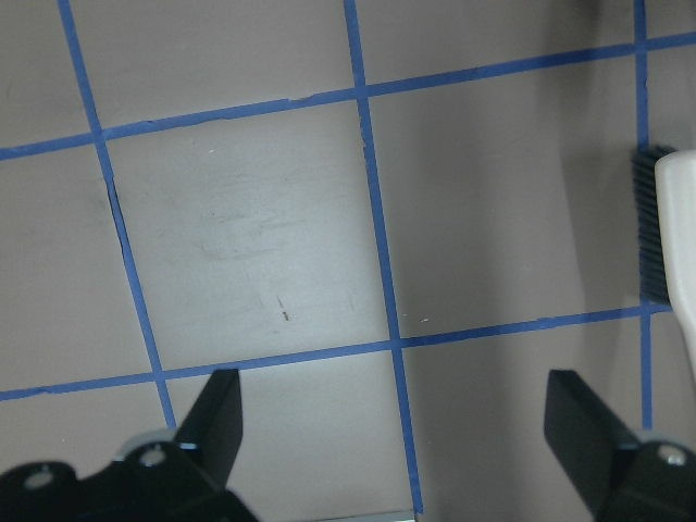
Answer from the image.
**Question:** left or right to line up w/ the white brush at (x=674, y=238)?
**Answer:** From what I can see, right.

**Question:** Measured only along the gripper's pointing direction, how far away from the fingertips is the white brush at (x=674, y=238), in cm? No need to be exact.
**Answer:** 27 centimeters more.

